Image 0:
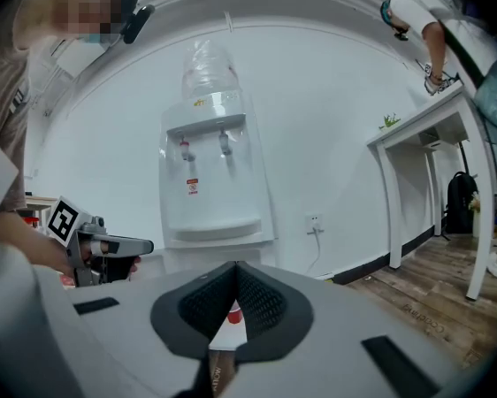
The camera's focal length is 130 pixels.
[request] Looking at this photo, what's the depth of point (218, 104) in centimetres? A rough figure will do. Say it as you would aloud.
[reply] thirty-four centimetres
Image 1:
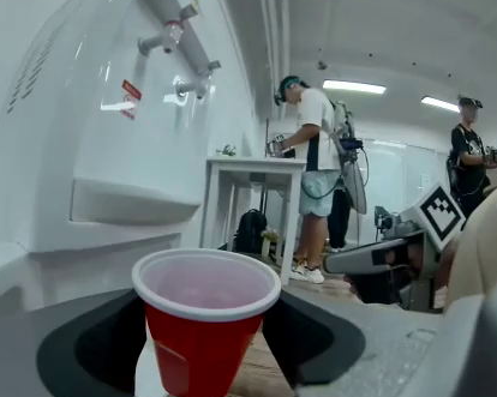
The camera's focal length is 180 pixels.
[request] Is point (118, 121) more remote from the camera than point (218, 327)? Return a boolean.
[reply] true
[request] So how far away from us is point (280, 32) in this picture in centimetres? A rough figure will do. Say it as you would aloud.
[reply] two hundred three centimetres
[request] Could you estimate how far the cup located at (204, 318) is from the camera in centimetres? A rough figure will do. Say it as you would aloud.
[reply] six centimetres
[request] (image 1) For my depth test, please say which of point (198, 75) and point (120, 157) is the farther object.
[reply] point (198, 75)
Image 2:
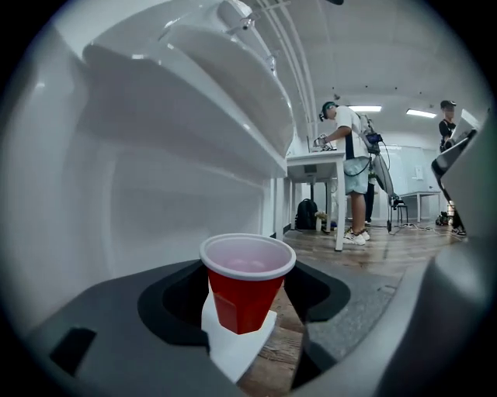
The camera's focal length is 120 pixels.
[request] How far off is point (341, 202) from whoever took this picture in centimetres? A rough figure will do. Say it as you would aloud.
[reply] seventy-five centimetres
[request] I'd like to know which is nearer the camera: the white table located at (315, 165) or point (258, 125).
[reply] point (258, 125)
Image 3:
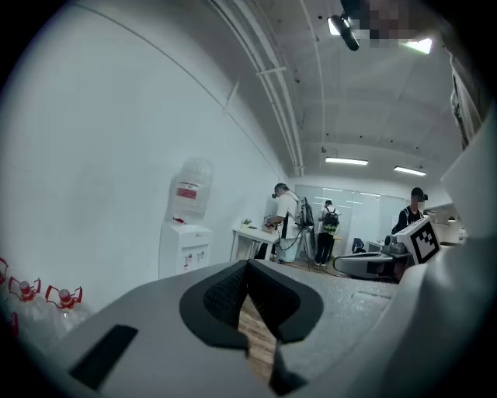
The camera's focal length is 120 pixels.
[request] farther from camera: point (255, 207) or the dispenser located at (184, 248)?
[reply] point (255, 207)
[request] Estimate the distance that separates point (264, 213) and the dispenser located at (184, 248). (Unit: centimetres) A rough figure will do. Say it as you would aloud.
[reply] two hundred twenty-four centimetres
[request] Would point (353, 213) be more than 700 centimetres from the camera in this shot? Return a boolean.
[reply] false
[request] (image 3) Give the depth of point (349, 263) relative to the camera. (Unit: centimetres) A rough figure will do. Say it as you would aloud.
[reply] fifteen centimetres
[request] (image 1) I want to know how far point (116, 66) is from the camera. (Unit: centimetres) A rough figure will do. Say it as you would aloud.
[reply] fourteen centimetres
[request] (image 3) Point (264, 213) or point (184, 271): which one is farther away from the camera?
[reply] point (264, 213)
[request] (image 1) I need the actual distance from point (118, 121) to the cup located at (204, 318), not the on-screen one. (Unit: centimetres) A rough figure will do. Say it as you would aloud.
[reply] twenty-one centimetres
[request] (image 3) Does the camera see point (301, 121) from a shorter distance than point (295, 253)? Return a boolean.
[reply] false
